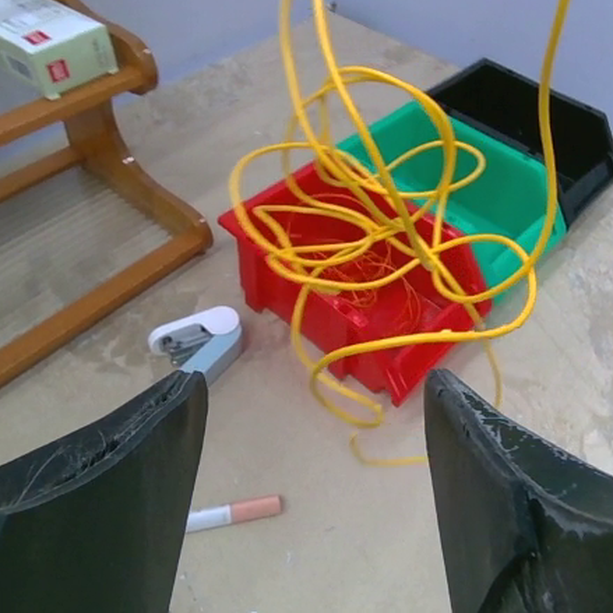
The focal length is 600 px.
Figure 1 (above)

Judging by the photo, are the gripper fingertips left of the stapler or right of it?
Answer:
right
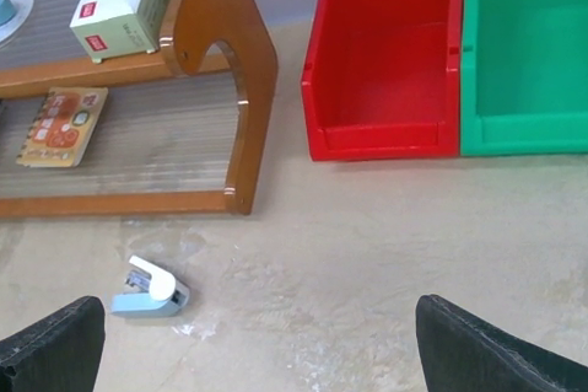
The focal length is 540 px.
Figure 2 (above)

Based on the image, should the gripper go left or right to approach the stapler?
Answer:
left
